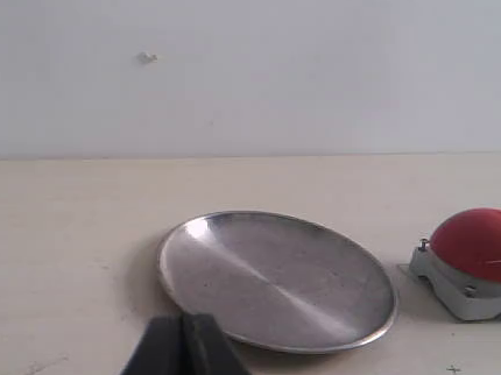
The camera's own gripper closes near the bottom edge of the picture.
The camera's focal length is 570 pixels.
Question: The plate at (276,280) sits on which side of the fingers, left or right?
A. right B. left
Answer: A.

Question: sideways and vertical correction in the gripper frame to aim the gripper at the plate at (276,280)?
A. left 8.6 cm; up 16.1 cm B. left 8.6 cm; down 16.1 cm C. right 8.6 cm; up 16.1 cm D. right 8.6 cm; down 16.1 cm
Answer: D.

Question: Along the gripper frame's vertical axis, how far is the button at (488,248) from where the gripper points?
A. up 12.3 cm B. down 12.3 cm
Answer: B.

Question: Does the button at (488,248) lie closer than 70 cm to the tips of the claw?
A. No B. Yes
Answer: B.

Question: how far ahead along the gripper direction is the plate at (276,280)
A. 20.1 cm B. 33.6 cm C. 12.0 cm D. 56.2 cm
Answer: B.

